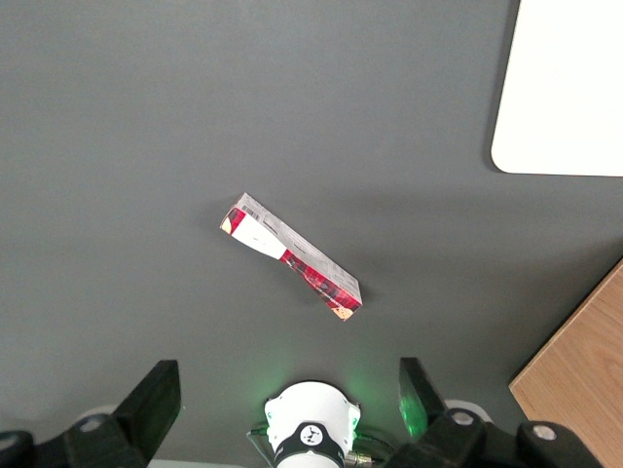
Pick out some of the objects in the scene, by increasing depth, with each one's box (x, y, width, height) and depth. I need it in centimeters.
1. red and white box: [220, 193, 142, 128]; 51.6 cm
2. white rectangular board: [492, 0, 131, 176]; 52.0 cm
3. wooden block: [509, 260, 114, 208]; 57.7 cm

